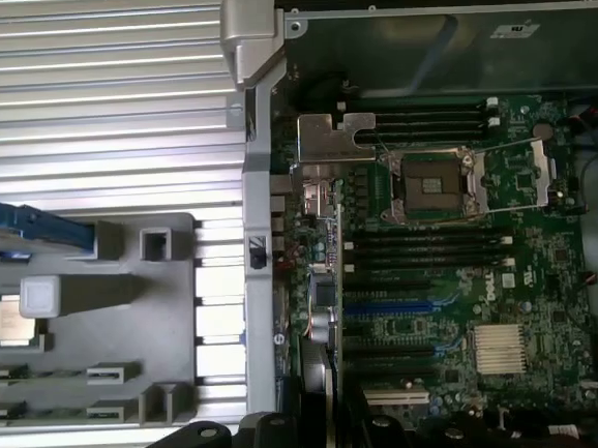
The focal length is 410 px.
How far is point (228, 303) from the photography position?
1.354 feet

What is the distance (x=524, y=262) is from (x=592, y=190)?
0.334 ft

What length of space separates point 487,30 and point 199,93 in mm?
281

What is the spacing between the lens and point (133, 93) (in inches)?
17.27

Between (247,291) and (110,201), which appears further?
(110,201)

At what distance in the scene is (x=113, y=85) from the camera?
440mm

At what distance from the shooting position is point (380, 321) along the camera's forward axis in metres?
0.388

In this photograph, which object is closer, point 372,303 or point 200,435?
point 200,435

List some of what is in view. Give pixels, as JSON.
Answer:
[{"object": "gpu", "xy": [322, 292]}]

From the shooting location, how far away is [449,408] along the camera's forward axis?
377 mm

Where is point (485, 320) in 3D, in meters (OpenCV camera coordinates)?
(0.178, 0.092, 0.388)

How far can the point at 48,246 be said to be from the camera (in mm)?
357

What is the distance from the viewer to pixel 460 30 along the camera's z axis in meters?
0.305

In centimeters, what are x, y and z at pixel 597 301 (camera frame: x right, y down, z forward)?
(28.9, 7.5, 39.6)

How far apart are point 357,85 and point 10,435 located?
491 millimetres

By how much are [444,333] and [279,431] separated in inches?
12.84

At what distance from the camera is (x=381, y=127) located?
0.409 m

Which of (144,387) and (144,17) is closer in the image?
(144,387)
